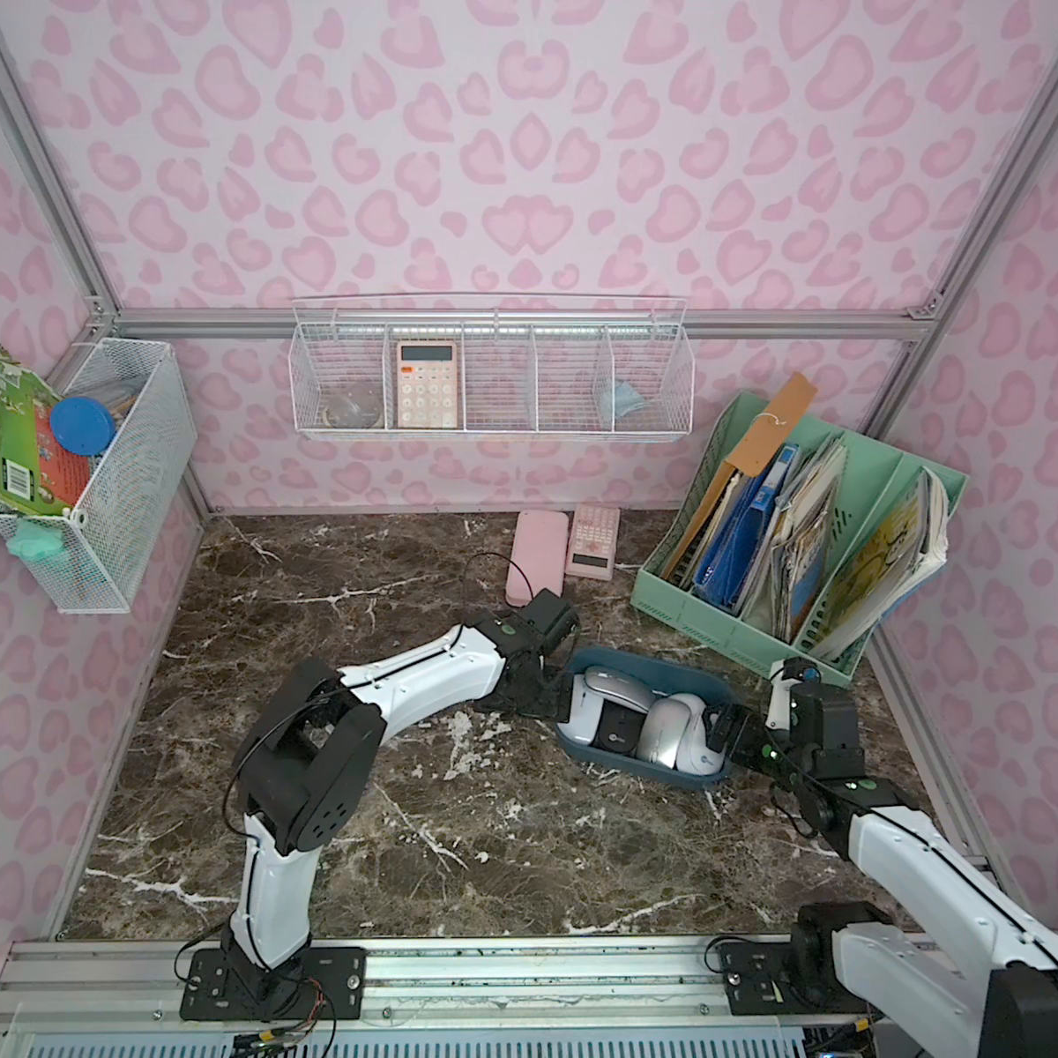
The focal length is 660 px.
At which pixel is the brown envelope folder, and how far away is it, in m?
(764, 445), 0.845 m
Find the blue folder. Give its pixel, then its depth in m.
(730, 546), 0.961 m
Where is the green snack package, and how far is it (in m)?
(29, 470), 0.707 m
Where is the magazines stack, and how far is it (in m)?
(803, 516), 0.897 m
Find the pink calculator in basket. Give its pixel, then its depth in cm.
(426, 371), 95.6 cm
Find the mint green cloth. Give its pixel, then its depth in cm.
(35, 541), 64.3 cm
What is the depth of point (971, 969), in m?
0.468
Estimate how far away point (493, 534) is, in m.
1.193
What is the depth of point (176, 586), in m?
1.180
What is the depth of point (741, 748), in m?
0.788
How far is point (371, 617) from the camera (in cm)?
107.7
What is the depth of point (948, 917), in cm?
49.3
